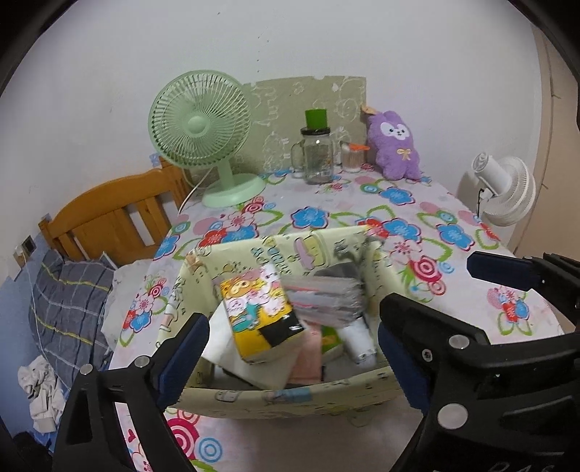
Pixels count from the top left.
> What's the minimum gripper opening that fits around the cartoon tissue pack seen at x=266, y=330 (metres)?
0.049 m
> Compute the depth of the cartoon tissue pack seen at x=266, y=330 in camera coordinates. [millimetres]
155 mm
